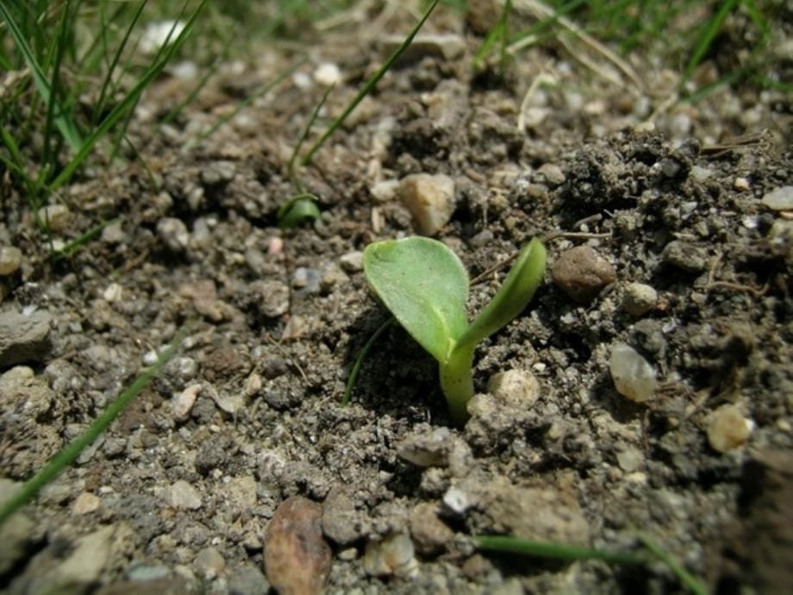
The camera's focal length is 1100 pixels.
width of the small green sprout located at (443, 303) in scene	2.4 cm.
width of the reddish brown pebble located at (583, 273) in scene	0.9 cm.
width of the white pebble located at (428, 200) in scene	1.1 cm.
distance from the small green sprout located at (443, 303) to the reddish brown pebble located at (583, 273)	2.3 cm.
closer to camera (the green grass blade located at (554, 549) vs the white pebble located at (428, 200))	The green grass blade.
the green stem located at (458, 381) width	0.5 cm.
